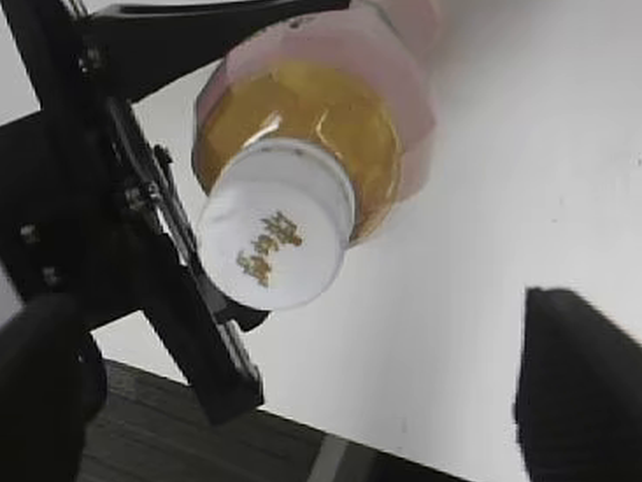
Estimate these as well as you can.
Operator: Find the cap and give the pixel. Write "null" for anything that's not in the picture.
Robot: x=278, y=237
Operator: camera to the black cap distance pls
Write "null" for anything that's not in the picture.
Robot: null
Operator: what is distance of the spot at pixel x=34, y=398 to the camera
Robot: The camera is 10.2 centimetres from the spot at pixel x=34, y=398.
